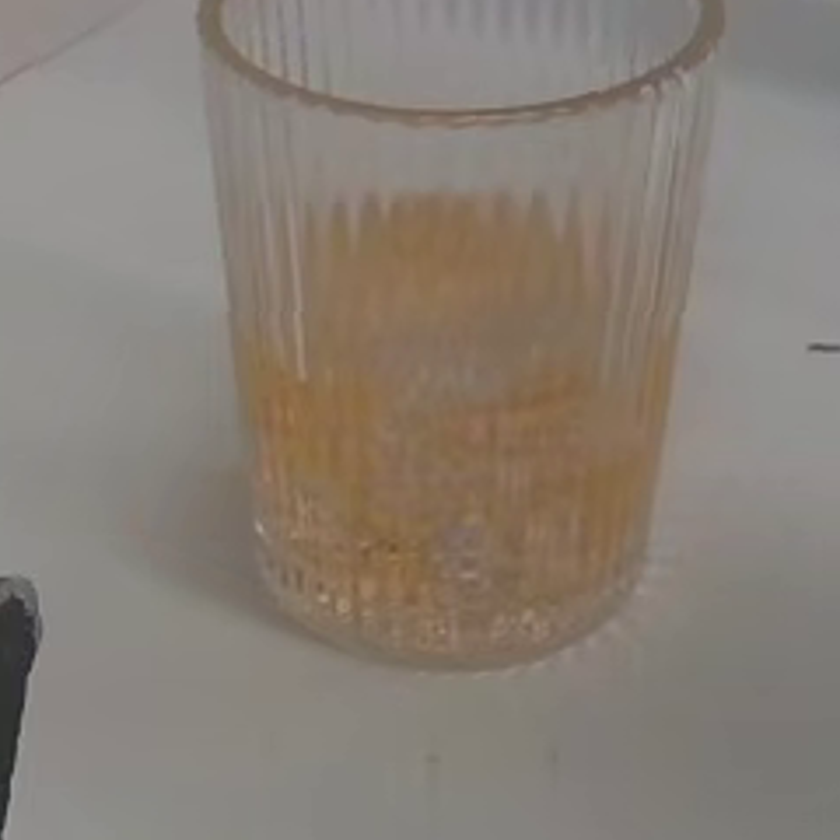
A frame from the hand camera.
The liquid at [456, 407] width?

6.2cm

